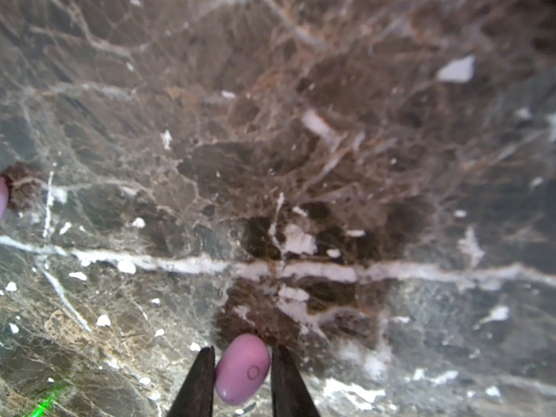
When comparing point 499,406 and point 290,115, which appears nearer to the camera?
point 290,115

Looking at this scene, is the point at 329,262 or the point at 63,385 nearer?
the point at 329,262

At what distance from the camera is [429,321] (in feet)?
0.268

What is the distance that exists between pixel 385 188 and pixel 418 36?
3.1 centimetres

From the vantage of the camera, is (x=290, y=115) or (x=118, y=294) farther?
(x=118, y=294)

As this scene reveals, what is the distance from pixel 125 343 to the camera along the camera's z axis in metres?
0.109

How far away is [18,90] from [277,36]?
8.7cm

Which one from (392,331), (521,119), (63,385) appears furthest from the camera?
(63,385)

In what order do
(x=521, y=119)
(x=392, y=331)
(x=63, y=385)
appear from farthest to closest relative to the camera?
(x=63, y=385)
(x=392, y=331)
(x=521, y=119)

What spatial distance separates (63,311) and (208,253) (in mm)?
89

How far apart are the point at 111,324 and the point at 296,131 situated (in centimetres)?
11.1

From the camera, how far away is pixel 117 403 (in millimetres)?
127

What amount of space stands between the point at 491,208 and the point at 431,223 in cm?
1.2

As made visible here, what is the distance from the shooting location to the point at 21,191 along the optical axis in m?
0.089

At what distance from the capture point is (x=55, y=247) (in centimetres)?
9.6

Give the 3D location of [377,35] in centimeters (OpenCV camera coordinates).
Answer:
(2.1, -3.5, 6.0)

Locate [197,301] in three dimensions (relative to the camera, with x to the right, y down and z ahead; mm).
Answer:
(-31, 33, 93)

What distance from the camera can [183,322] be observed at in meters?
0.098

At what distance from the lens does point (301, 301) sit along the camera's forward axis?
8.6 centimetres

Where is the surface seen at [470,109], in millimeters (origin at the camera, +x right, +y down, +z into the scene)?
(41, -20, 63)

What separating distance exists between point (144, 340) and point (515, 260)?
13.0 centimetres

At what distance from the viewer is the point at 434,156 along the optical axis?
0.067 meters

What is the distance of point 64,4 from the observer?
6.4 centimetres
